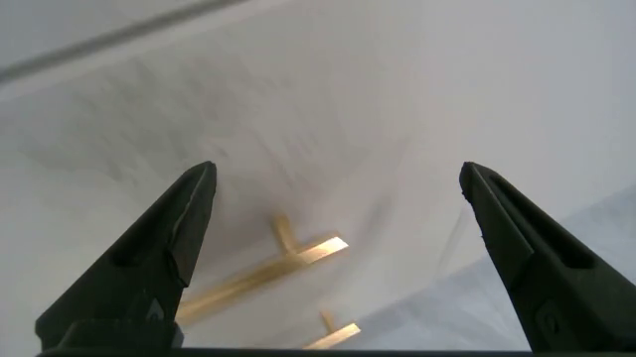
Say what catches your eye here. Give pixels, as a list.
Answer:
- gold handle (288, 263)

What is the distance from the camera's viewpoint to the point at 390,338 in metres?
0.507

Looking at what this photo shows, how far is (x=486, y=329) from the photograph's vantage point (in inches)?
19.33

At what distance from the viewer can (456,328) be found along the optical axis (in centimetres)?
49.9
